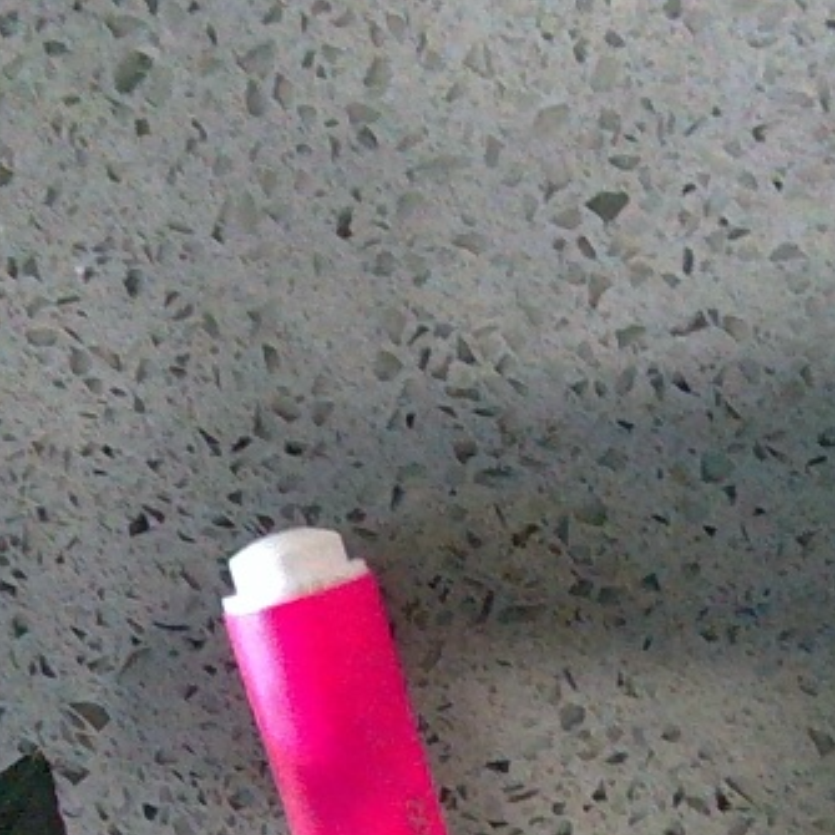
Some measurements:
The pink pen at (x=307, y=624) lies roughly 2.4 cm from the fingertips.
